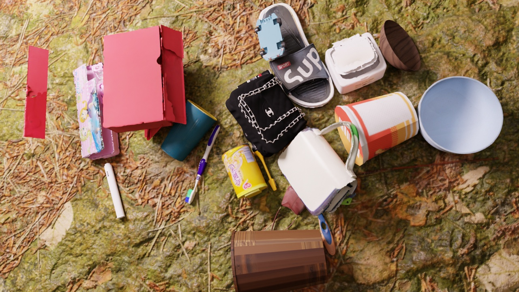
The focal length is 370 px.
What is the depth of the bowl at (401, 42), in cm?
76.2
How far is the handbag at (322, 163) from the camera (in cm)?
71.2
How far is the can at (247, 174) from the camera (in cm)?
78.5
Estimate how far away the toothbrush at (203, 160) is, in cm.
83.1
